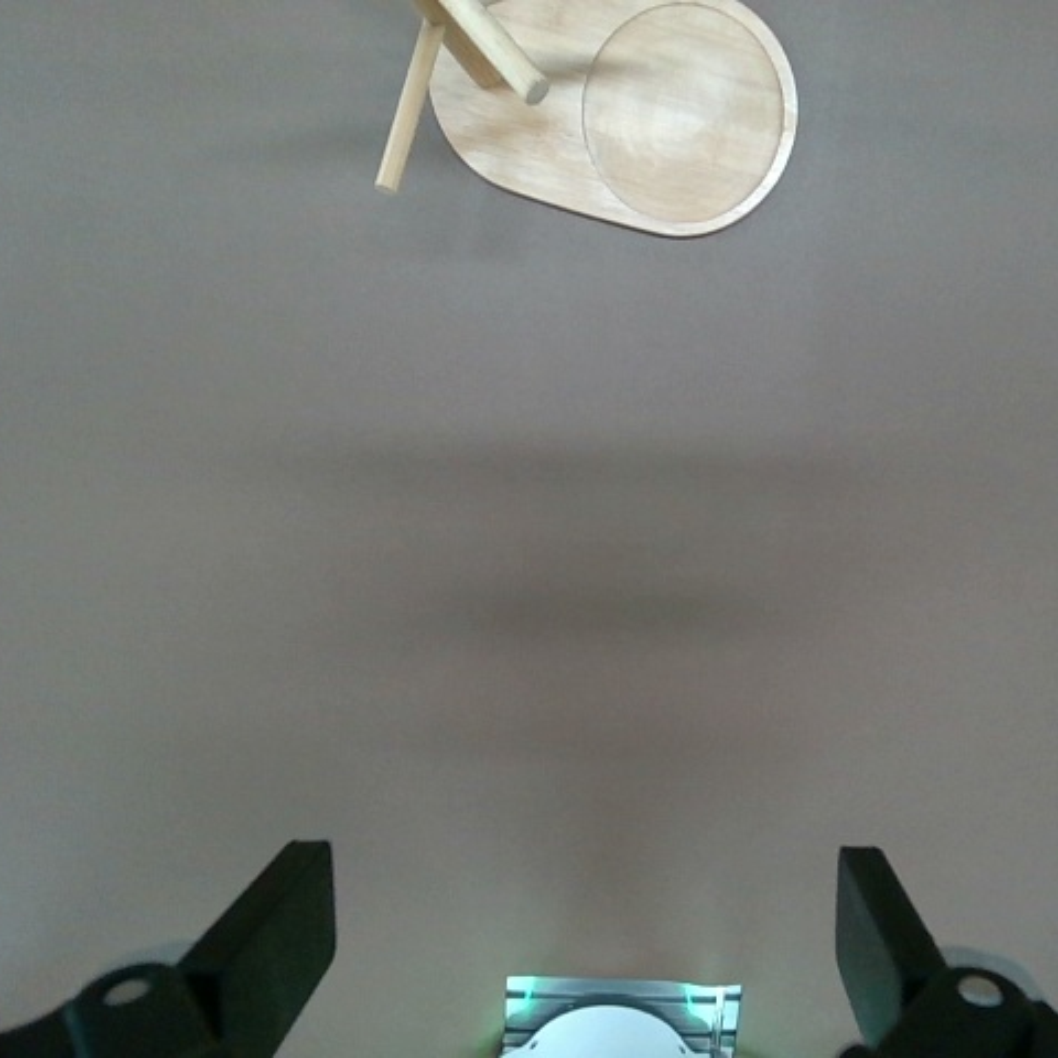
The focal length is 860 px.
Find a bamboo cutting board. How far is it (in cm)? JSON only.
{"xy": [660, 133], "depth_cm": 49.8}
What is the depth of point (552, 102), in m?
0.496
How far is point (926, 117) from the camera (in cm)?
50.6
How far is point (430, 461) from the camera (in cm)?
56.4
